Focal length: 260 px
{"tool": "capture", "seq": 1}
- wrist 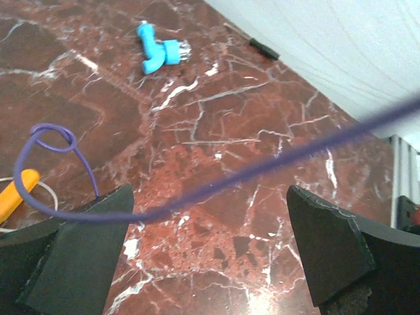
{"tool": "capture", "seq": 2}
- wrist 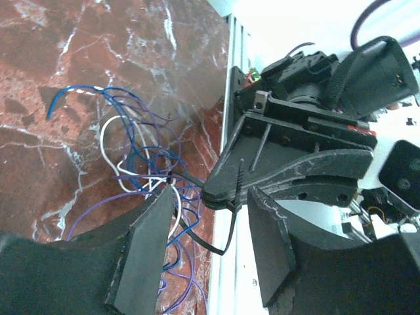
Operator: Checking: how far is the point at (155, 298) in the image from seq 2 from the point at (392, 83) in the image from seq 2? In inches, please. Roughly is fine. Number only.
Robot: 10
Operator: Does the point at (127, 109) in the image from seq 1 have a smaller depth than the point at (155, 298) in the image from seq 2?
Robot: no
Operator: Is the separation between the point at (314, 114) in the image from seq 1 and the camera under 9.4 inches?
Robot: no
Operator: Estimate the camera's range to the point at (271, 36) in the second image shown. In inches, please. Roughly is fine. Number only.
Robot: 27
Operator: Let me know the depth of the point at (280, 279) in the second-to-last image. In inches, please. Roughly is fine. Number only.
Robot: 12
